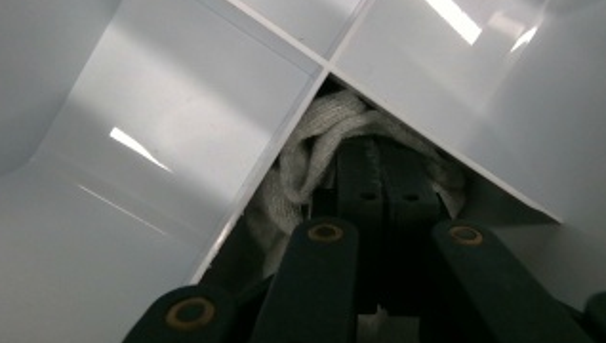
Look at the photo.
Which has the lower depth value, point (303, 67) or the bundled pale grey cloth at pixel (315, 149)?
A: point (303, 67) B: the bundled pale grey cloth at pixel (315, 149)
B
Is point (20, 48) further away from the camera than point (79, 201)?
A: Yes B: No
B
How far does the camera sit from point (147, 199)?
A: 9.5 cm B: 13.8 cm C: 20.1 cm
B
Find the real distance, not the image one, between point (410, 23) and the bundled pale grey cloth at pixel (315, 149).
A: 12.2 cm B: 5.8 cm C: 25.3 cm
B
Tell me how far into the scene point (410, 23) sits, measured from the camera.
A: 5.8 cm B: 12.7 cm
B
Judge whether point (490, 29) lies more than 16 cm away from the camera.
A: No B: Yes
A
